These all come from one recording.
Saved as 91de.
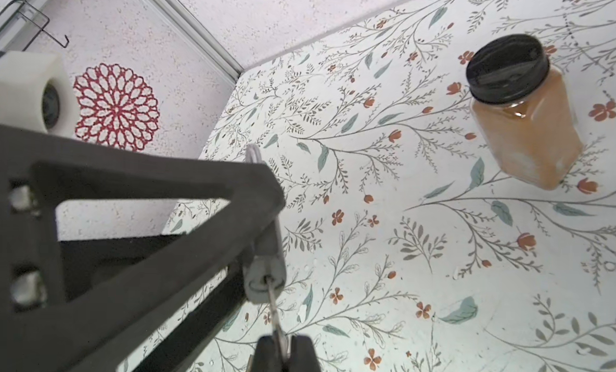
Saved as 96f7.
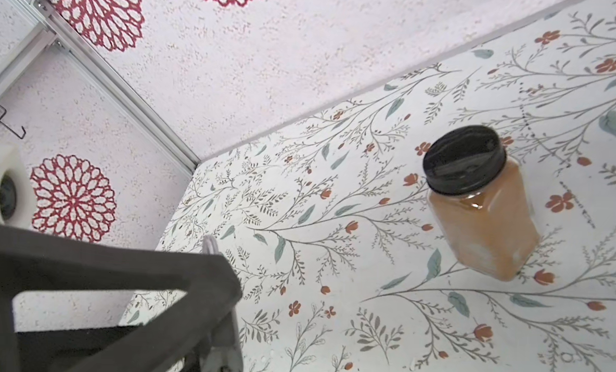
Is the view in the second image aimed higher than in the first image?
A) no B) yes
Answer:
B)
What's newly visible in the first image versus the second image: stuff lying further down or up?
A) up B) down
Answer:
B)
